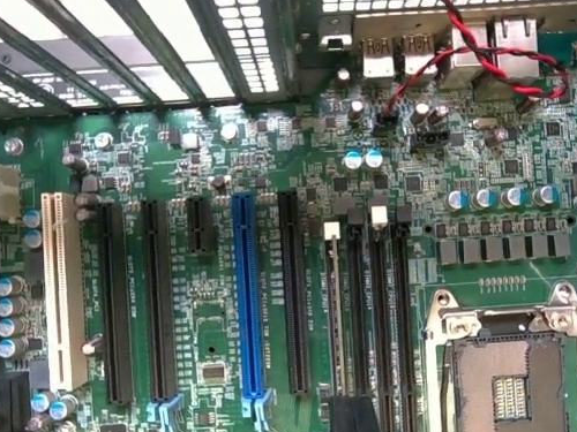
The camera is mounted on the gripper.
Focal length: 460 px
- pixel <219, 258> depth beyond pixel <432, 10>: 3.4cm.
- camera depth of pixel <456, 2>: 17.3cm.
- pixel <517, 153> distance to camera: 20.6cm.
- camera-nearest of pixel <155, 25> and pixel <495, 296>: Pixel <155, 25>.
